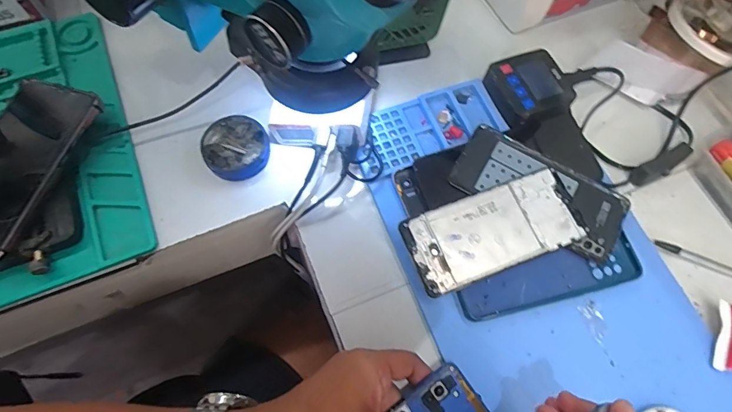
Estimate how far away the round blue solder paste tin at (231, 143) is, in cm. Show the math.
Endpoints: (200, 147), (270, 147)
True size ≈ 6.7 cm
Apparent size = 270 - 200 = 70 px
Focal length ≈ 450 px
Depth = focal length · true size / apparent size = 450 · 6.7 / 70 = 43.1 cm
